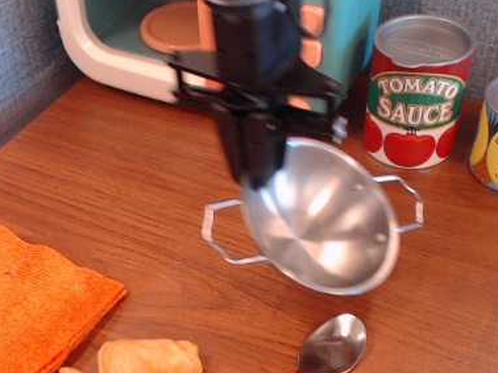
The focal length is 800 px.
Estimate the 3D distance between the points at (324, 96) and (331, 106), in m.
0.006
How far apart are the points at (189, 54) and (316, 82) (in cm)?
8.0
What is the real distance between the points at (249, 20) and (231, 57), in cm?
2.5
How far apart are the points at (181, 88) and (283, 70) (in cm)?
6.5
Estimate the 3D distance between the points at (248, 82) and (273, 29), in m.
0.028
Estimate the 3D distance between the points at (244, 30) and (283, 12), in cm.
2.7
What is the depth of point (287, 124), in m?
0.414
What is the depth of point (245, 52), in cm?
39.1
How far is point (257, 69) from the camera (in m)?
0.394
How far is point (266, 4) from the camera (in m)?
0.380
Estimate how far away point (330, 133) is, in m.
0.404
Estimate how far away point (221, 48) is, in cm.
39.8
